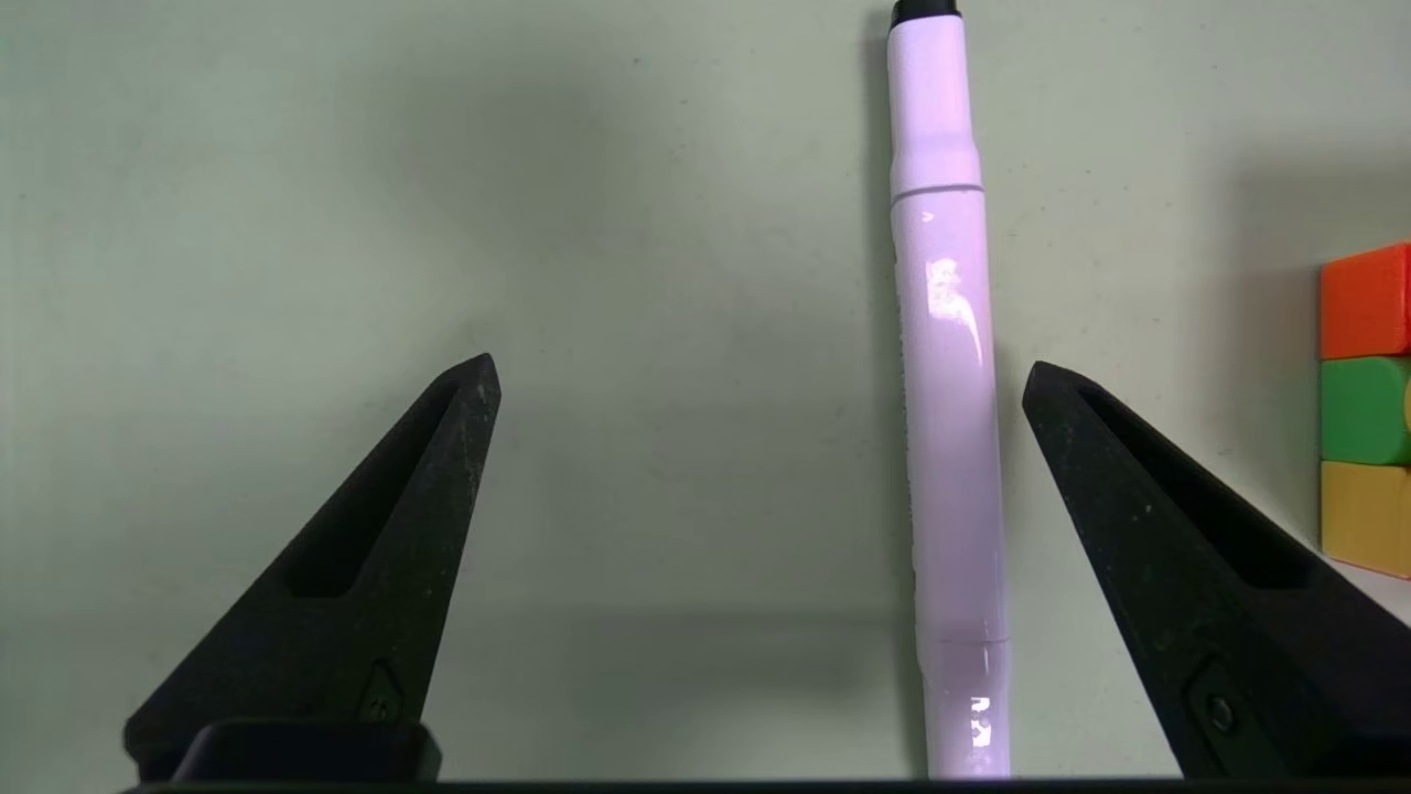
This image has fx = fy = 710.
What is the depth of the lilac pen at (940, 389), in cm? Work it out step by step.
Physical size ≈ 1.5 cm
Endpoints: (905, 391), (996, 386)
Size in the image = √((996 − 905)² + (391 − 386)²) = 91 px
Distance = focal length × physical size / size in the image = 710 × 1.5 / 91 = 11.7 cm
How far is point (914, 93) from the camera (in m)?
0.127
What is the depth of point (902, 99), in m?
0.129
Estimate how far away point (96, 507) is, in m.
0.157
